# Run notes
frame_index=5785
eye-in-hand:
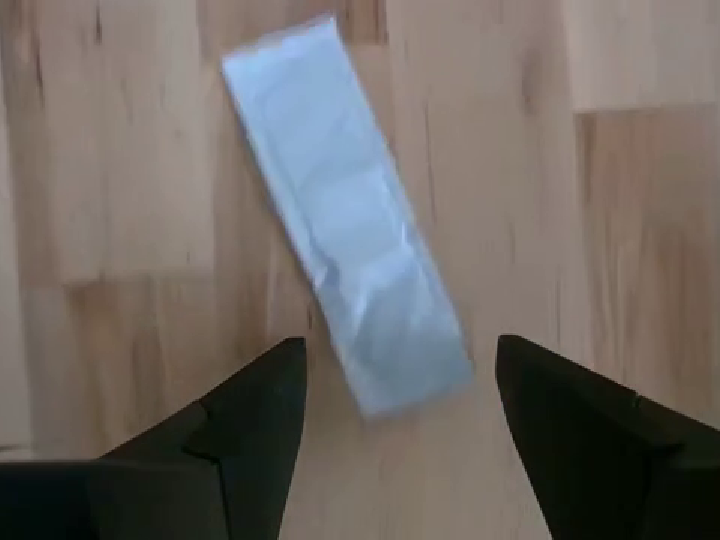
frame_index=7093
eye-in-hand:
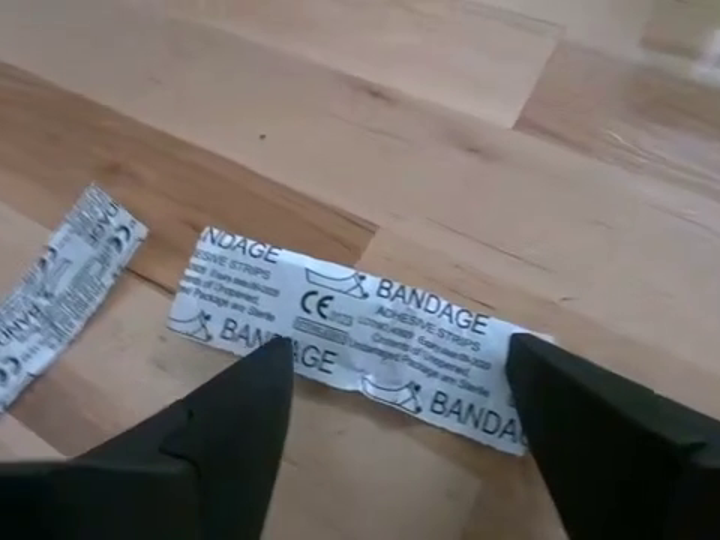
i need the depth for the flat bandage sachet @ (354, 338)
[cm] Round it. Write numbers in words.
Twelve centimetres
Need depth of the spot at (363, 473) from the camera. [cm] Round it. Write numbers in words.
Ten centimetres
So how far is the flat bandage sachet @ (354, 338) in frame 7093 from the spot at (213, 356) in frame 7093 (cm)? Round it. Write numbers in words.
Four centimetres
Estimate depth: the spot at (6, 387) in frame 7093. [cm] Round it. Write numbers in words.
Twelve centimetres
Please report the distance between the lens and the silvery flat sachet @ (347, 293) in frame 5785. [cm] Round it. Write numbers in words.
Eleven centimetres
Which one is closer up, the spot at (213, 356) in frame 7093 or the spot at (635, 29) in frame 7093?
The spot at (213, 356) in frame 7093
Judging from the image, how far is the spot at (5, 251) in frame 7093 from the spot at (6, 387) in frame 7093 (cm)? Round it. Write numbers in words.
Four centimetres
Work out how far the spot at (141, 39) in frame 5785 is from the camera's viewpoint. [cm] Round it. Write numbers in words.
Eleven centimetres
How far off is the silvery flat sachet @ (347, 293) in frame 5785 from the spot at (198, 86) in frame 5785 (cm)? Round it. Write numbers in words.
Six centimetres
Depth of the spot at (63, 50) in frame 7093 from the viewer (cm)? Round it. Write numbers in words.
Seventeen centimetres
